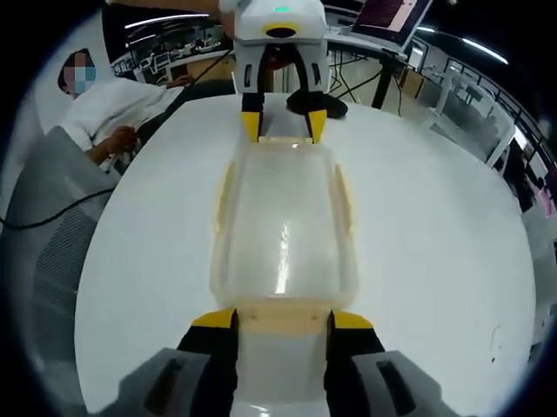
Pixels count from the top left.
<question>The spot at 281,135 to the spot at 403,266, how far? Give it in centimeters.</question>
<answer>20.8 cm</answer>
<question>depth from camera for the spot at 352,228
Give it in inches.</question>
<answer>6.1 in</answer>
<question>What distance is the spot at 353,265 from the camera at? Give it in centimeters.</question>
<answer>13.8 cm</answer>
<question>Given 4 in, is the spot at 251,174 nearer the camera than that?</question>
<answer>No</answer>
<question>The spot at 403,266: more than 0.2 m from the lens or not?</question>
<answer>No</answer>
